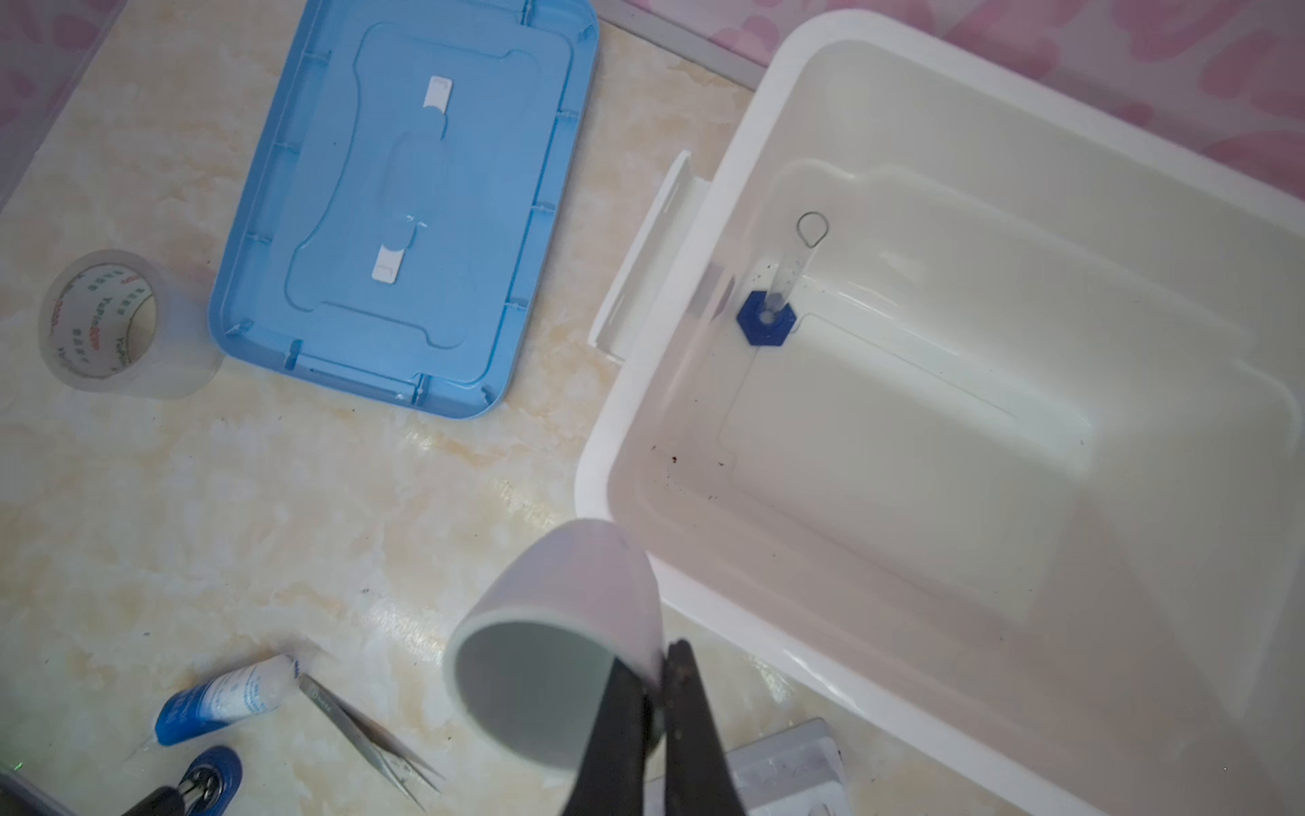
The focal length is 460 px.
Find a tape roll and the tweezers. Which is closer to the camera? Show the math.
Tape roll: at (124, 338), depth ≈ 36.7 cm
Tweezers: at (387, 755), depth ≈ 33.3 cm
Compare the depths: 33.3 < 36.7
Closer: tweezers
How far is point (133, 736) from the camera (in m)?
0.342
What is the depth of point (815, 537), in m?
0.333
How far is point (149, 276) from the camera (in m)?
0.325
